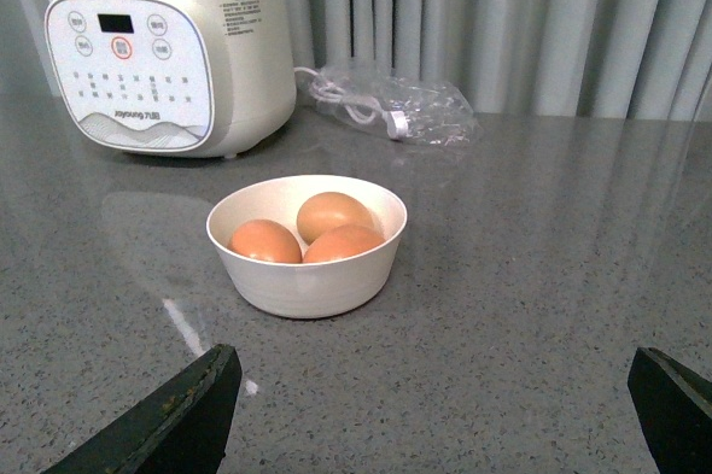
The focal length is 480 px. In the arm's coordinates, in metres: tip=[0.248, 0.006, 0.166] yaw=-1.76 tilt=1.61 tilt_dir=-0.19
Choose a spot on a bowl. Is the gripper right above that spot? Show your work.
Bowl: pixel (322, 288)
Going straight down, the gripper lands: below the picture
Gap right in the picture ≈ -0.045 m
Gap up in the picture ≈ 0.139 m
Picture right, in the arm's axes = (cos(yaw), sin(yaw)) = (cos(-1.76), sin(-1.76)) = (-0.188, -0.982)
Picture up, in the arm's axes = (-sin(yaw), cos(yaw)) = (0.982, -0.188)
Move = gap right × picture right + gap up × picture up = -0.045 × (-0.188, -0.982) + 0.139 × (0.982, -0.188) = (0.145, 0.018) m
Target = tip + move = (0.248, 0.006) + (0.145, 0.018) = (0.393, 0.024) m
Distance to move = √(0.145² + 0.018²) = 0.146 m
Lined up (within 0.02 m)? 0.146 ≥ 0.02, so no
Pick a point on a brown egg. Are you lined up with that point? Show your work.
Brown egg: pixel (263, 240)
Going straight down, the gripper lands: below the picture
Gap right in the picture ≈ -0.081 m
Gap up in the picture ≈ 0.166 m
Picture right, in the arm's axes = (cos(yaw), sin(yaw)) = (cos(-1.76), sin(-1.76)) = (-0.188, -0.982)
Picture up, in the arm's axes = (-sin(yaw), cos(yaw)) = (0.982, -0.188)
Move = gap right × picture right + gap up × picture up = -0.081 × (-0.188, -0.982) + 0.166 × (0.982, -0.188) = (0.178, 0.048) m
Target = tip + move = (0.248, 0.006) + (0.178, 0.048) = (0.426, 0.054) m
Distance to move = √(0.178² + 0.048²) = 0.184 m
Lined up (within 0.02 m)? 0.184 ≥ 0.02, so no
